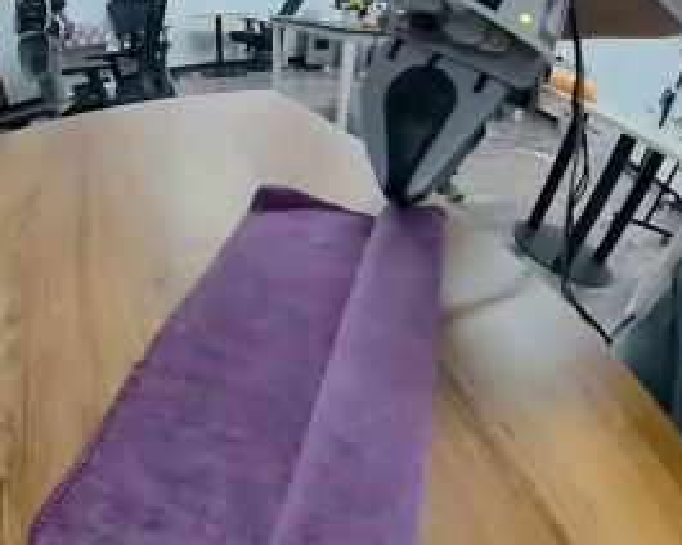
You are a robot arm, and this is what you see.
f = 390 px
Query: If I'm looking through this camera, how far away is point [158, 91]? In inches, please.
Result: Around 76.0 in.
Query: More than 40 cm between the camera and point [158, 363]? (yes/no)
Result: No
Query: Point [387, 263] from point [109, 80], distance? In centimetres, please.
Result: The distance is about 230.8 cm.
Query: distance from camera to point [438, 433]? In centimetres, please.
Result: The depth is 16.7 cm.
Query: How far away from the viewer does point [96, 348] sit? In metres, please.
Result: 0.170 m from the camera.
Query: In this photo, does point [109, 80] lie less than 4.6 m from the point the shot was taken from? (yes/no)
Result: Yes
